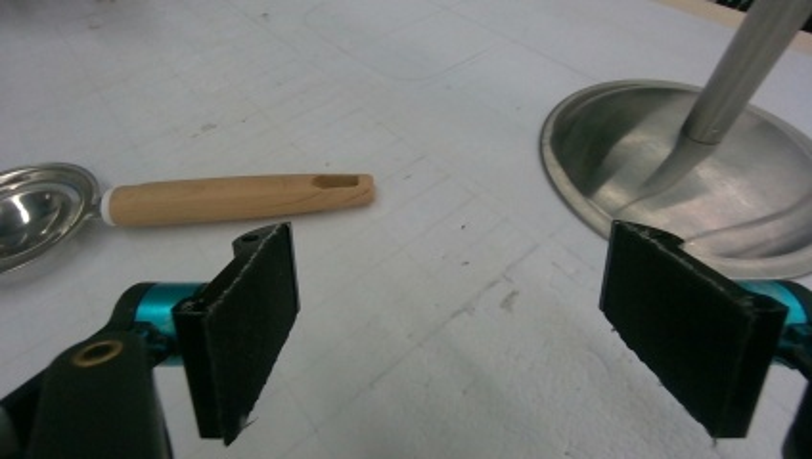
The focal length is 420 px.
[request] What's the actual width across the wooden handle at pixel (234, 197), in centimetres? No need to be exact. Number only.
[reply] 2
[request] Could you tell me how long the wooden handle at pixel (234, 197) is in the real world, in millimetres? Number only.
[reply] 121
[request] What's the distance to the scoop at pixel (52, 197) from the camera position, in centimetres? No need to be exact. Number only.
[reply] 20
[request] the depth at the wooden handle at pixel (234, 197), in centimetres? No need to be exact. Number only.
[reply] 19
